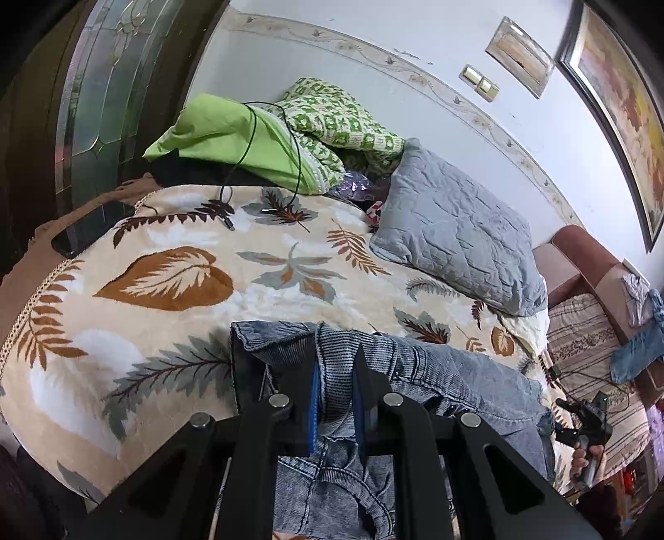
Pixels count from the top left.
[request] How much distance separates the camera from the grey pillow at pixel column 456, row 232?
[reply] About 59.5 centimetres
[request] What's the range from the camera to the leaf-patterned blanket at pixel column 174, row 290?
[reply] About 24.3 centimetres
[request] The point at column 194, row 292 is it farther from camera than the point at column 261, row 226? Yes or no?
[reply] No
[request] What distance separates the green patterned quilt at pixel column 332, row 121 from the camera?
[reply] About 51.4 centimetres
